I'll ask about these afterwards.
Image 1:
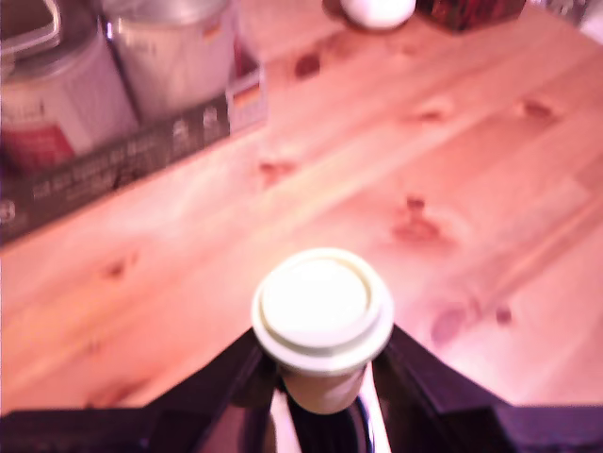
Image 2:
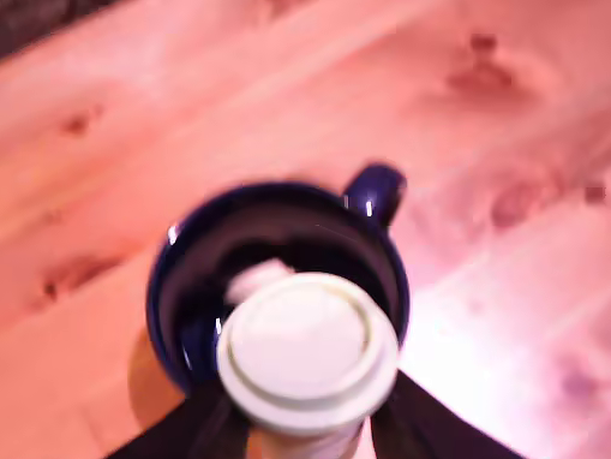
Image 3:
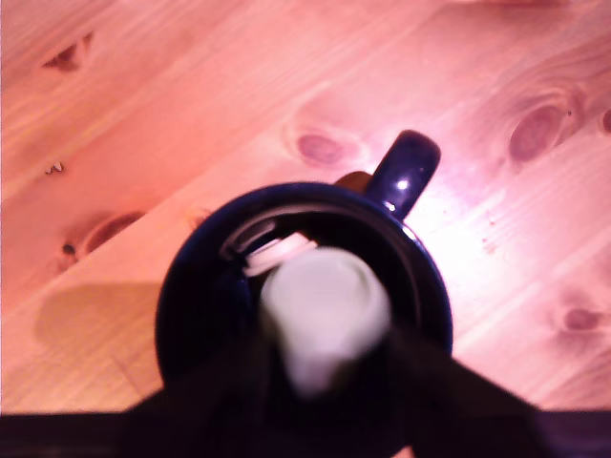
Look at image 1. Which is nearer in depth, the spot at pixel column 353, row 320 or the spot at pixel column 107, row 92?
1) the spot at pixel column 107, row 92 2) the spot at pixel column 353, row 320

2)

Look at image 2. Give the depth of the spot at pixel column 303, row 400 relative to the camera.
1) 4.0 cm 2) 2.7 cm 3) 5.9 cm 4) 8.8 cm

4)

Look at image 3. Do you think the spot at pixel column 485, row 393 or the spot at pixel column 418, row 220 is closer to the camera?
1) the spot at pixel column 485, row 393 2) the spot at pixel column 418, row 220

1)

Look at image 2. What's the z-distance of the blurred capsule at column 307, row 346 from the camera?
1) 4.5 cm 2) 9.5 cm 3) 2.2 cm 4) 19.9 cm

2)

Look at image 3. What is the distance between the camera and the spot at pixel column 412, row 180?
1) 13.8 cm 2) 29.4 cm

1)

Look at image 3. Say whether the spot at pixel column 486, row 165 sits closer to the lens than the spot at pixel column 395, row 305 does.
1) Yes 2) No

2)

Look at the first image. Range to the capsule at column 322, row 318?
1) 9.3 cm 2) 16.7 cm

1)

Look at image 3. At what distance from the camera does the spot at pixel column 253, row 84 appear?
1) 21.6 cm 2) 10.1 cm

1)

